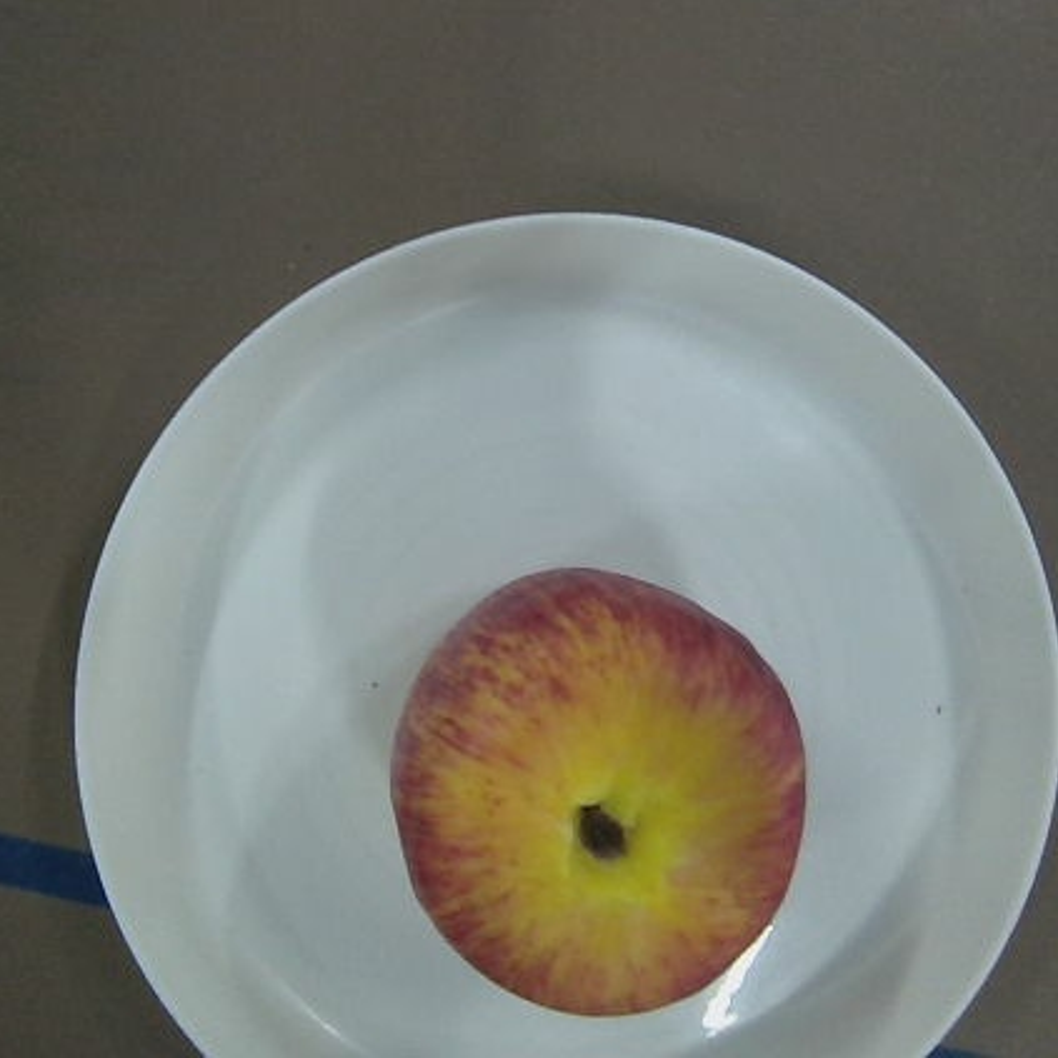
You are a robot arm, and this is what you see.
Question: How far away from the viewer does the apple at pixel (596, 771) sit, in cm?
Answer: 17.2 centimeters.

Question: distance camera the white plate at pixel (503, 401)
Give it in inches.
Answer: 9.0 inches.

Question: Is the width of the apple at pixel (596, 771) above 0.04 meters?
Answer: Yep.

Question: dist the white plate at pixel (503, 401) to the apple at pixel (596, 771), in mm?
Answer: 82 millimeters.

